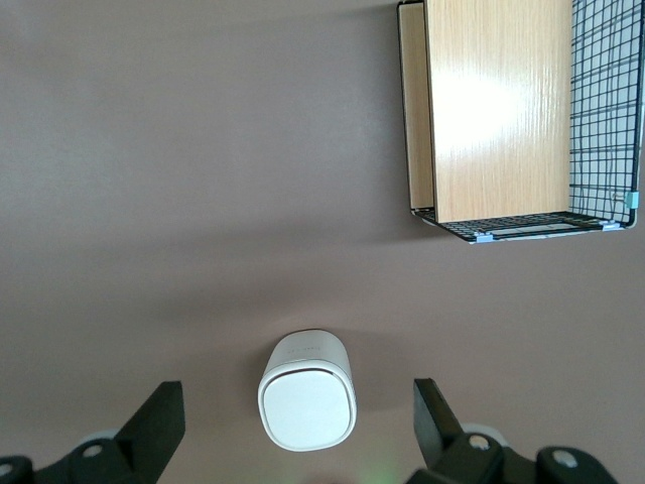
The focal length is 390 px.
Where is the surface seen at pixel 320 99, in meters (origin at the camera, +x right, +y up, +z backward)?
(-0.009, 0.219, -0.591)

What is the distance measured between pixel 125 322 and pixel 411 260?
0.495 metres

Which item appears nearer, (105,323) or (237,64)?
(237,64)

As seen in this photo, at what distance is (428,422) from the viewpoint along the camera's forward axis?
11.4cm

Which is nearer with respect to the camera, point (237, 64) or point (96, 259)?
point (237, 64)

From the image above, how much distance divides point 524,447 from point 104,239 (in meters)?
0.821

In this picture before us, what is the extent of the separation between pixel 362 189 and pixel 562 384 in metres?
0.495

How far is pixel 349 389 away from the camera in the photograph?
534 mm

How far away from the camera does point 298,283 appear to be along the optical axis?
646 mm

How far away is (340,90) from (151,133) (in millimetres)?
300

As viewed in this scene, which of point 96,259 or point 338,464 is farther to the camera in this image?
point 338,464

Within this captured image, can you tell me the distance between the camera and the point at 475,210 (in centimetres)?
47.9

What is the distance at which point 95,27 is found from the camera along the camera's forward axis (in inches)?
22.59

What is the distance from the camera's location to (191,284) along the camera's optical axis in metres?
0.647

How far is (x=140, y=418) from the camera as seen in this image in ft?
0.365

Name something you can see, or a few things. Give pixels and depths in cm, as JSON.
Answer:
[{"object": "trash can", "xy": [308, 401], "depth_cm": 53.4}]

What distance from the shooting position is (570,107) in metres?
0.458

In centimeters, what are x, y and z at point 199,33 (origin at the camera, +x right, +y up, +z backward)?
(-19.1, 31.2, -57.5)
